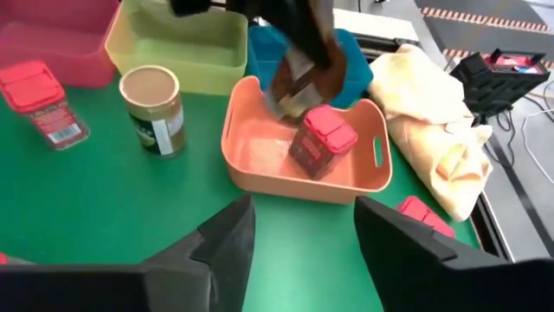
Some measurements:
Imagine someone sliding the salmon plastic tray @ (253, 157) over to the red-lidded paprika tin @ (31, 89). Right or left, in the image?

left

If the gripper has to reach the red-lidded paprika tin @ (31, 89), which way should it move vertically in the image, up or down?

up

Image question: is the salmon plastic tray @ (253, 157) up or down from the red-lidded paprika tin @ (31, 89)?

down

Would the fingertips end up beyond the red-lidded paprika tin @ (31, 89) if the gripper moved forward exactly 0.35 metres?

yes

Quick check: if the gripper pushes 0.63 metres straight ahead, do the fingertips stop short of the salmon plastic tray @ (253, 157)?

no

